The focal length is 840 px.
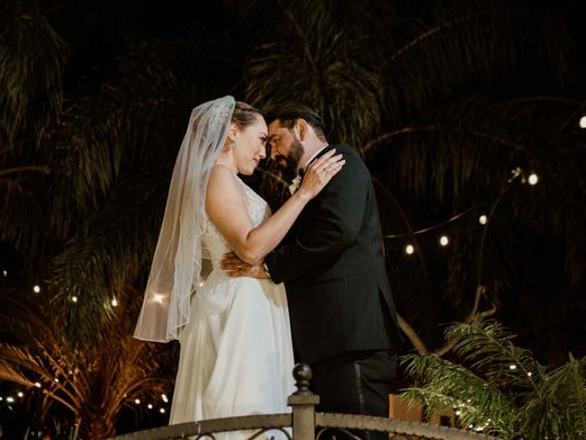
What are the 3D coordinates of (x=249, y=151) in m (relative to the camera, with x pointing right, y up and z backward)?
(-0.23, 0.37, -4.44)

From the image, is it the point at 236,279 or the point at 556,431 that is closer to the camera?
the point at 236,279

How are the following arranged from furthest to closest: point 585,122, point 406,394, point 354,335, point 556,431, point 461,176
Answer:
1. point 461,176
2. point 585,122
3. point 406,394
4. point 556,431
5. point 354,335

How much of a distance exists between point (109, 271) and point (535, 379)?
517 cm

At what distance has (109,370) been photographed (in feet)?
51.8

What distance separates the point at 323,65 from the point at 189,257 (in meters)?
4.79

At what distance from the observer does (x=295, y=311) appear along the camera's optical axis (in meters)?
3.76

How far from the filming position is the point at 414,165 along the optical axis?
10207mm

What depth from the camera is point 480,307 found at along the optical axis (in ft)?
38.4

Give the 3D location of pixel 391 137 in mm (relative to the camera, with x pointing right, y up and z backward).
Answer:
(1233, 1027, -10540)

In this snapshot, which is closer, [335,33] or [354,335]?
[354,335]

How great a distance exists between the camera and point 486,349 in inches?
225

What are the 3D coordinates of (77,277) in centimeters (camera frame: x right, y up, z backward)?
(-238, -63, -912)

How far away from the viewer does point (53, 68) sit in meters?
9.36

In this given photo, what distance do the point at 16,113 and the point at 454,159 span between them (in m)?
5.14

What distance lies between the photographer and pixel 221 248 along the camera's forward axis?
4.15m

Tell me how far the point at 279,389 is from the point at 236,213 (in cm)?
86

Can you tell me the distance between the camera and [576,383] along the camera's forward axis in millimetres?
4739

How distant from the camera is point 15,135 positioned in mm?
10298

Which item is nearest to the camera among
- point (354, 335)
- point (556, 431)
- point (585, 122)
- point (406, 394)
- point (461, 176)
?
point (354, 335)

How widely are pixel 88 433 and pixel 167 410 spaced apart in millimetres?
3072

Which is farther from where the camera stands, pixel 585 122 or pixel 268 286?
pixel 585 122

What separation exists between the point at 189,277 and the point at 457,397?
7.66 ft
